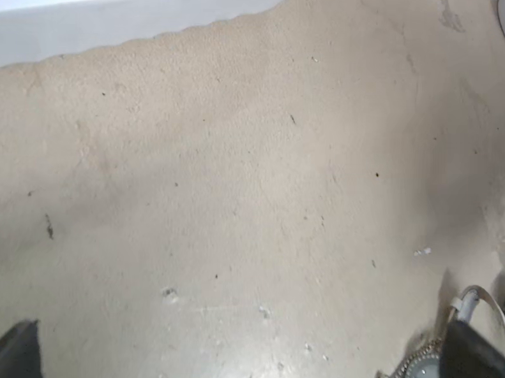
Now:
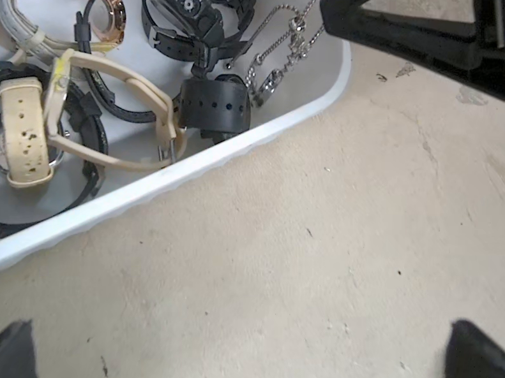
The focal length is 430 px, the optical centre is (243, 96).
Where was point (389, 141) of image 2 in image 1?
[376, 45]
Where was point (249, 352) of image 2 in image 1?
[221, 232]
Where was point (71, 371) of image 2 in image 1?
[4, 226]
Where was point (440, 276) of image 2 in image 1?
[413, 184]
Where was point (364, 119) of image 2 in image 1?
[354, 18]
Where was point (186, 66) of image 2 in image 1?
out of view
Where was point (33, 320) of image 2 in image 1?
out of view
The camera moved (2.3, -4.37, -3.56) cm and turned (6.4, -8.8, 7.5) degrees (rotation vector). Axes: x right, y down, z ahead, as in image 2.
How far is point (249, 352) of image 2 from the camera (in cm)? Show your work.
Same point in image 1: (221, 232)
Lens distortion: small, but non-square pixels can throw off triangulation
Depth by eye ≈ 20.4 cm
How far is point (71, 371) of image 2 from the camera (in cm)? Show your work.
Same point in image 1: (4, 226)
Lens distortion: small, but non-square pixels can throw off triangulation
Depth by eye ≈ 17.8 cm
